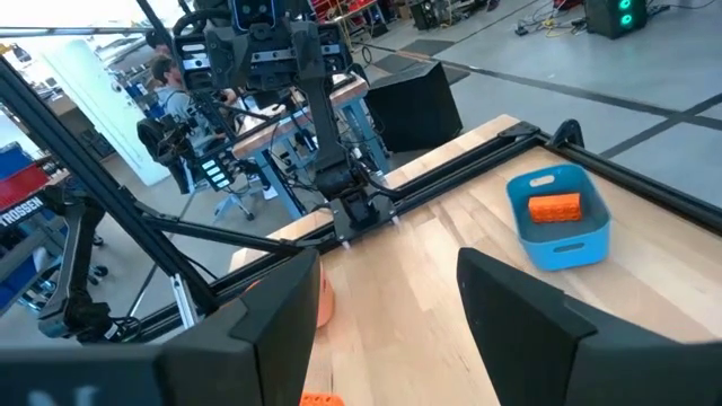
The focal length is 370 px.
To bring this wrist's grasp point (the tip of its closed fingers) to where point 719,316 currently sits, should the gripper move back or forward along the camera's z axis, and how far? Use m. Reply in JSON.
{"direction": "forward", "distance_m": 0.226}

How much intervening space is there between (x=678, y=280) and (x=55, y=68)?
18.017 ft

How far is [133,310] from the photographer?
2676 mm

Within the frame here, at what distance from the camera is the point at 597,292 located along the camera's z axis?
406 millimetres

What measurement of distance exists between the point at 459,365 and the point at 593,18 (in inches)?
147.53

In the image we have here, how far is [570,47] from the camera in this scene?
123.73 inches

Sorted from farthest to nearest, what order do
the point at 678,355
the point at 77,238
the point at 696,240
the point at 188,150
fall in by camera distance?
the point at 188,150 → the point at 77,238 → the point at 696,240 → the point at 678,355

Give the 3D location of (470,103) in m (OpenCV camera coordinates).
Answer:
(0.950, -0.820, 3.095)

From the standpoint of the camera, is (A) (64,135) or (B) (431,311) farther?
(A) (64,135)

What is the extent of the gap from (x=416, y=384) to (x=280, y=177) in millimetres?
1703

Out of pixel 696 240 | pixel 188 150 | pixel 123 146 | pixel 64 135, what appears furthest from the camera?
pixel 123 146

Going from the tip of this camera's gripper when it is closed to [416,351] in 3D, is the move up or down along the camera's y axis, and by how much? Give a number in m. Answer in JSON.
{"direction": "down", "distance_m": 0.169}

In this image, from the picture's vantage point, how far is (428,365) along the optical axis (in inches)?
16.82

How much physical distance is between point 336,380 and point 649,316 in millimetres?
356

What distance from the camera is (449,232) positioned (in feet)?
1.98

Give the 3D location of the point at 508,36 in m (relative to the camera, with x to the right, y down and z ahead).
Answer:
(1.717, -1.878, 4.177)

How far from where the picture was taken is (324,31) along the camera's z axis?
47.3 centimetres

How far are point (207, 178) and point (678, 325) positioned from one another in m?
1.99

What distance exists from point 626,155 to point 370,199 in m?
1.70

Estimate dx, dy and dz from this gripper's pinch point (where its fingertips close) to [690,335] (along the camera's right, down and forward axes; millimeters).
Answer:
(295, 107, 224)

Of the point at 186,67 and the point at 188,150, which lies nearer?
the point at 186,67

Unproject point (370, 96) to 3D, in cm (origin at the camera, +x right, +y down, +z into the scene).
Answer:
(8.2, -74.7, 264.2)

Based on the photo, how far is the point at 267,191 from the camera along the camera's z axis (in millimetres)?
3161

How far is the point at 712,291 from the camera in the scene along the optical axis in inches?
13.96

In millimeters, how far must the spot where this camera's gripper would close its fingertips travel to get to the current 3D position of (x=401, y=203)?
607

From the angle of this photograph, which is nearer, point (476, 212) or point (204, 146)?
point (476, 212)

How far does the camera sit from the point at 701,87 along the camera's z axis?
6.425 ft
